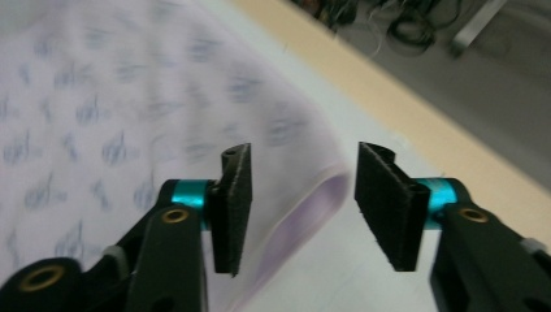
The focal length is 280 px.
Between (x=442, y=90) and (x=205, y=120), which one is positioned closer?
(x=205, y=120)

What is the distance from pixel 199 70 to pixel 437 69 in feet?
4.110

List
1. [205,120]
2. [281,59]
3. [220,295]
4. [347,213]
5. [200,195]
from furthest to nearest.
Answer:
[281,59], [205,120], [347,213], [220,295], [200,195]

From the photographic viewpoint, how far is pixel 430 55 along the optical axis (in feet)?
4.132

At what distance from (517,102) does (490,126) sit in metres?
0.202

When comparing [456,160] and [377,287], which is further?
[456,160]

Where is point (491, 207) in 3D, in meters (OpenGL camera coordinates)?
(0.189, -0.045, -0.244)

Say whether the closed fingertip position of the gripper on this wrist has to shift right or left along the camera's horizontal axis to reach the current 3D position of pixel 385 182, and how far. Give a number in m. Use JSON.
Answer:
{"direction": "right", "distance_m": 0.024}

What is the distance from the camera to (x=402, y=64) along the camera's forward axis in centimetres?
122.6

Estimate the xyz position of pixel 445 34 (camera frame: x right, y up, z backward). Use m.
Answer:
(0.805, 0.574, -1.328)

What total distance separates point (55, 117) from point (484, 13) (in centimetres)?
170.8

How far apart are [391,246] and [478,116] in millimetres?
1300

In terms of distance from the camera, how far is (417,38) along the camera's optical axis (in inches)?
51.23

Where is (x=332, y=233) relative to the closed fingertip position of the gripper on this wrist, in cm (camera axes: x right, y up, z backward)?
(3.4, -5.2, -10.0)

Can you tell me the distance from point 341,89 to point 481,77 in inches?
49.45

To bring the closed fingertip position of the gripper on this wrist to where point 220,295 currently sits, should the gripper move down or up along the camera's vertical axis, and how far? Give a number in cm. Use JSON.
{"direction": "down", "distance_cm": 8.5}

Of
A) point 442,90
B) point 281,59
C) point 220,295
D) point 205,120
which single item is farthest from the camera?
point 442,90

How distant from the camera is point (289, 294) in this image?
19.2cm

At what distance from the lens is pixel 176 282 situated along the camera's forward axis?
1.93 inches

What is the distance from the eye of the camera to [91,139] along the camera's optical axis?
0.238m

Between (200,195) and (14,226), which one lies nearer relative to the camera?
(200,195)

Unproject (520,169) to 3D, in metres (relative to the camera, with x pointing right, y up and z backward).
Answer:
(0.876, -0.050, -1.000)

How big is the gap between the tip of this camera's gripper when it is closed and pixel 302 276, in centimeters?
11.6

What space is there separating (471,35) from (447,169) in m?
1.326

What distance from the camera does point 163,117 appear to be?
0.252 m

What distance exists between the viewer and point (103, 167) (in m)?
0.227

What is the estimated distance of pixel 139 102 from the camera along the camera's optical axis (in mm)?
258
